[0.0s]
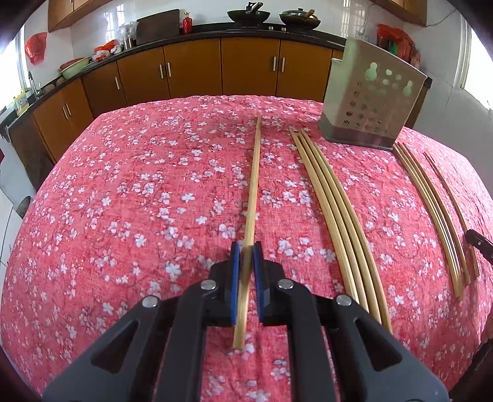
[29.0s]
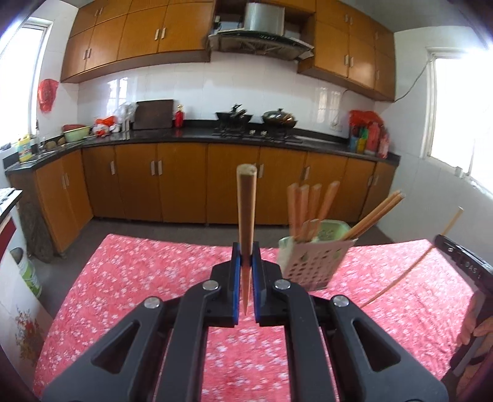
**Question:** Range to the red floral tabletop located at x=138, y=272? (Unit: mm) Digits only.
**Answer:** 351

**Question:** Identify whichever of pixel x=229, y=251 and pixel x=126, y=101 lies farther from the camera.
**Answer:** pixel x=126, y=101

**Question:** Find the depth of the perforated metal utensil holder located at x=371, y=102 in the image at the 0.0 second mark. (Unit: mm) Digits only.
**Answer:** 176

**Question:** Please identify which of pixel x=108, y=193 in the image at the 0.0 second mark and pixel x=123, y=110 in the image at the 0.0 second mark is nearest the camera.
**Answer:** pixel x=108, y=193 in the image at the 0.0 second mark

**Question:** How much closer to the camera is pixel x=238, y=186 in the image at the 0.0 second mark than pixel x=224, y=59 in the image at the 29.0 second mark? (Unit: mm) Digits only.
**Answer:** 1306

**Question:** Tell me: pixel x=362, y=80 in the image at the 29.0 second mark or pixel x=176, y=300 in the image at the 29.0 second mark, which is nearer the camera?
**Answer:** pixel x=176, y=300 in the image at the 29.0 second mark

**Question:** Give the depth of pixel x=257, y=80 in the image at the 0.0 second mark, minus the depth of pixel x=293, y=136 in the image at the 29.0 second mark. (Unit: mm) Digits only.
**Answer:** -686

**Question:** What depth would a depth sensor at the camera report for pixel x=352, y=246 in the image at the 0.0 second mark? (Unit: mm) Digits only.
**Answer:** 132

